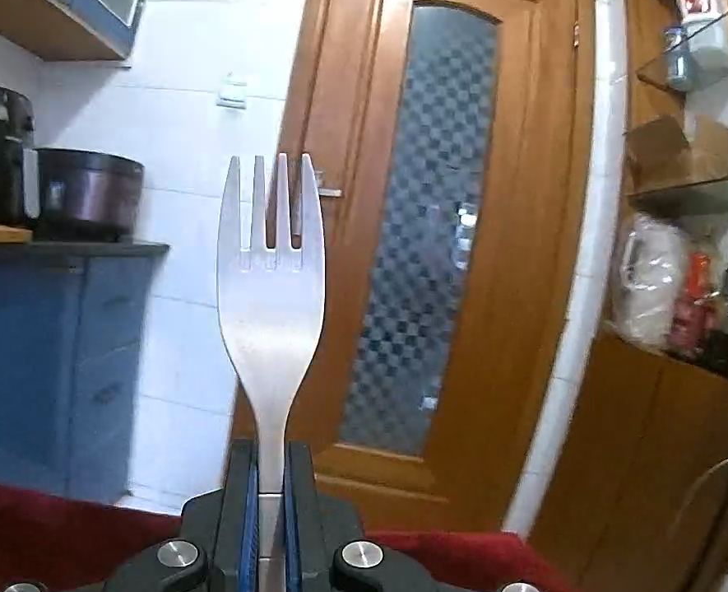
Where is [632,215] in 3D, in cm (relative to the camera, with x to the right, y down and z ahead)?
(71.0, -21.3, 118.7)

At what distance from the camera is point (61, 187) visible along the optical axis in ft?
3.36

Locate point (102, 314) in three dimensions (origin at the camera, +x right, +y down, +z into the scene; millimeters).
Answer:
(-587, 37, 1039)

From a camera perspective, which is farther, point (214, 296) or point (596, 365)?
point (214, 296)

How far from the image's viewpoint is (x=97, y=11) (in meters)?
1.01

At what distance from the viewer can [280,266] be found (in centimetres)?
14.0

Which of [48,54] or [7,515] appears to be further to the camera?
[48,54]

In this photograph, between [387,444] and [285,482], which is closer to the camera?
[285,482]

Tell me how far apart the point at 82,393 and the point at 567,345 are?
50.00 inches

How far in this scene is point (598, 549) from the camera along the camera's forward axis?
3.057ft

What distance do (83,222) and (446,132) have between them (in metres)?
0.97

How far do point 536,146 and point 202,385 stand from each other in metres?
1.16

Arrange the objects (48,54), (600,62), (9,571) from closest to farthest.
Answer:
(9,571)
(48,54)
(600,62)

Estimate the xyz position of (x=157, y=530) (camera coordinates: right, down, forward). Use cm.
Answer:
(-16.5, 19.5, 36.3)

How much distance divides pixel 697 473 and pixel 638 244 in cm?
59.4

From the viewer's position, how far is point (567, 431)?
1.27m

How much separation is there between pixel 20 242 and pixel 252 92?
84.5 cm

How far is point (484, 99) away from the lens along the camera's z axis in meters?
1.33

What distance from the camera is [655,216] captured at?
3.876 ft

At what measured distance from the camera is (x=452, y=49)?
51.78 inches

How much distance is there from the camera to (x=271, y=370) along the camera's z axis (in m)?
0.12

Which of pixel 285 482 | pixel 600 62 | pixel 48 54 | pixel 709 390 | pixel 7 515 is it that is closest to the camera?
pixel 285 482

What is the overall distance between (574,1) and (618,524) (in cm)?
143.5
